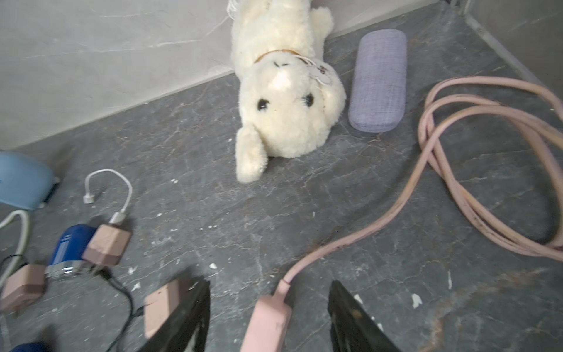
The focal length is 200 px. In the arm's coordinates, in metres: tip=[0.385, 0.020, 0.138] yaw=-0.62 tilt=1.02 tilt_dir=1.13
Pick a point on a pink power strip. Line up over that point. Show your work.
Pink power strip: at (265, 325)
Going straight down, the gripper lands at: (306, 294)
Offset right in the picture ≈ -0.030 m
Offset up in the picture ≈ -0.022 m
Picture right, in the arm's axes = (cos(yaw), sin(yaw)) = (cos(-0.62), sin(-0.62)) = (0.814, -0.581)
Picture up, in the arm's axes = (-sin(yaw), cos(yaw)) = (0.581, 0.814)
Move = offset right * picture right + offset up * picture up = -0.030 * (0.814, -0.581) + (-0.022) * (0.581, 0.814) = (-0.037, 0.000) m
Goal = tip + move = (0.385, 0.020) + (-0.037, 0.000) = (0.348, 0.020) m
Distance to move = sqrt((-0.037)^2 + 0.000^2) = 0.037 m
Already lined up (within 0.02 m)? 0.037 >= 0.02, so no
